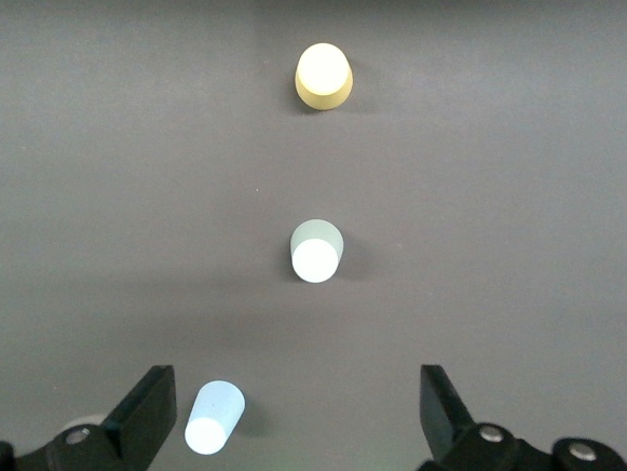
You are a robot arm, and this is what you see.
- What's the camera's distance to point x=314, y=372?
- 25.1 inches
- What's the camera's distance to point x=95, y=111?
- 22.3 inches
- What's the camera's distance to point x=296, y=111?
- 22.0 inches
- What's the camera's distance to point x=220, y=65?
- 21.6 inches
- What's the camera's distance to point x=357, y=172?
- 22.6 inches
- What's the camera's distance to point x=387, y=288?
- 23.9 inches
